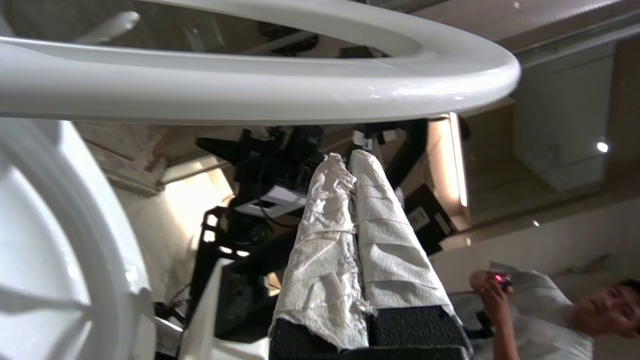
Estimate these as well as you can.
What's the distance from my viewpoint to pixel [474, 253]? 1.729 m.
Nearer to camera: pixel [14, 170], or pixel [236, 1]? Pixel [236, 1].
Report the depth value at pixel [146, 184]. 1.103 m.
distance camera pixel [196, 76] 0.102 m.
What depth would a depth sensor at the camera report for pixel [233, 92]? 0.105 m.
